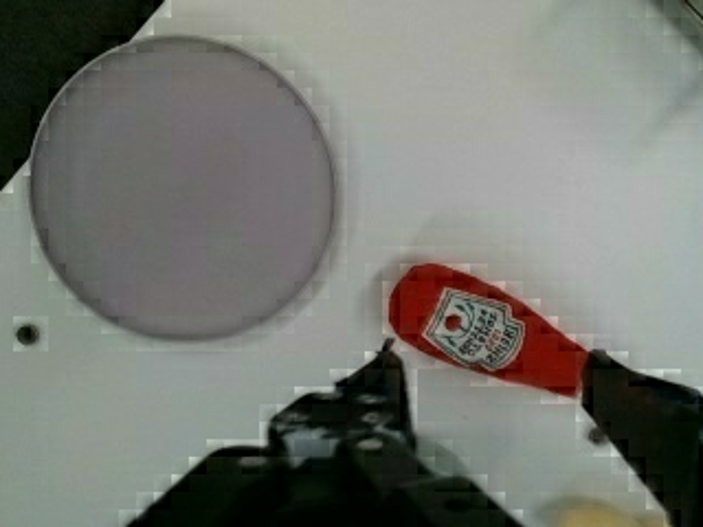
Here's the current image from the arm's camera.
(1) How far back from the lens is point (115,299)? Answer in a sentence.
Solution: It's 523 mm away.
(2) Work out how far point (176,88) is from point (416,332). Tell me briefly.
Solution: Somewhere around 257 mm.
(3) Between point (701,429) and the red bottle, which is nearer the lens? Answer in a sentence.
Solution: Point (701,429) is the nearer one.
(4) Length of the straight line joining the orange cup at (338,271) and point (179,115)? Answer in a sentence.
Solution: The camera can't see the orange cup from here.
